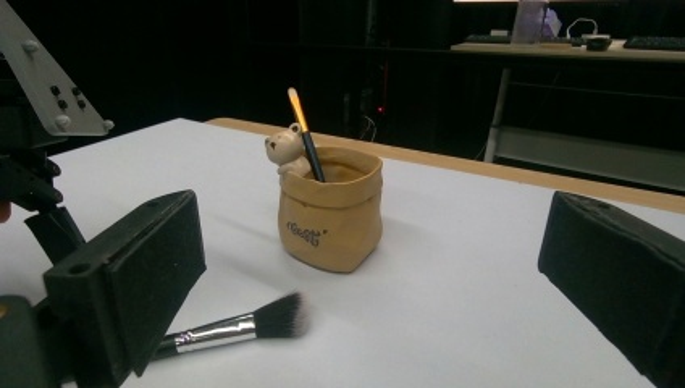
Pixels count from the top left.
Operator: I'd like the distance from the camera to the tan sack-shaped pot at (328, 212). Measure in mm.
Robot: 243
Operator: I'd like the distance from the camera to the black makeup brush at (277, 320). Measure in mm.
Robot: 212
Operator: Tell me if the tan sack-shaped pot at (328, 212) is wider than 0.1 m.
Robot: Nope
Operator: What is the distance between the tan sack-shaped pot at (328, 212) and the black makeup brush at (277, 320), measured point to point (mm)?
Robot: 77
